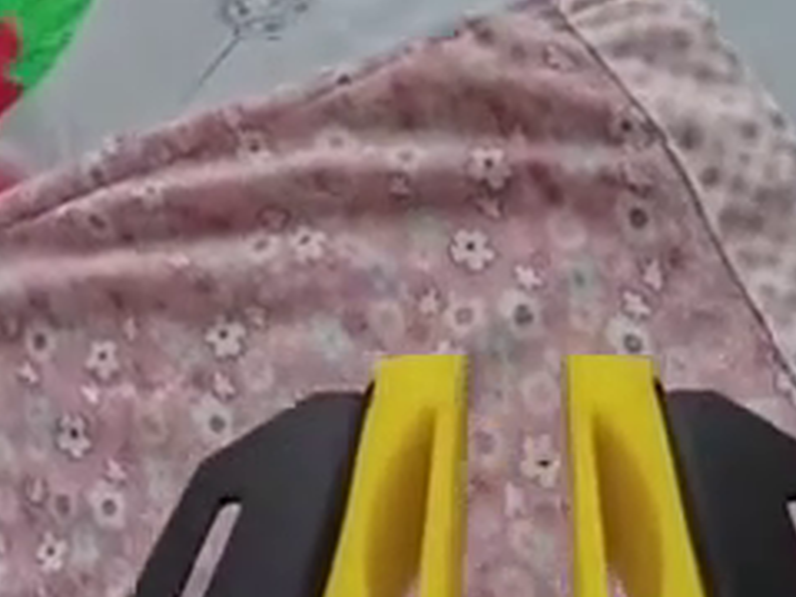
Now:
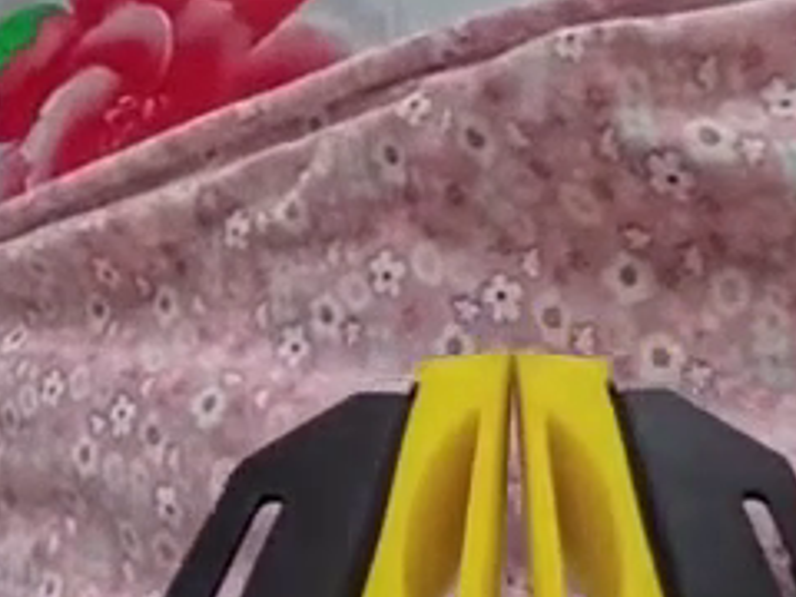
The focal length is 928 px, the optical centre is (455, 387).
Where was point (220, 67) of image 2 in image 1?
out of view
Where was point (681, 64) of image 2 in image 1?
[325, 176]
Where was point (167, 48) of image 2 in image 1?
out of view
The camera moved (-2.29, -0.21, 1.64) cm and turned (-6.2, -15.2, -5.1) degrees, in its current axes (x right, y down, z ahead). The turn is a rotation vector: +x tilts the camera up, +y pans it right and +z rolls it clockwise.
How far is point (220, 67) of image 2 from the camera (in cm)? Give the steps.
In image 1: out of view, so can't triangulate
Estimated depth ≈ 34.3 cm
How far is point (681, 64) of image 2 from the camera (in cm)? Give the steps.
In image 1: (325, 176)
Lens distortion: too large to triangulate
Estimated depth ≈ 23.9 cm
